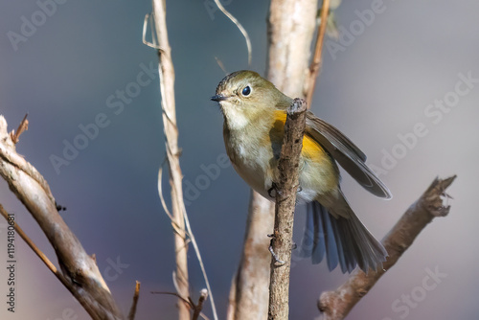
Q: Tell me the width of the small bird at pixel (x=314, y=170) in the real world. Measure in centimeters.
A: Roughly 5.0 centimeters.
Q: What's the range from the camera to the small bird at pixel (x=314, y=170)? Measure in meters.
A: Depth: 0.375 meters.
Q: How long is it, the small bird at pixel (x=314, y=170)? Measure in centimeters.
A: Probably 12.3 centimeters.
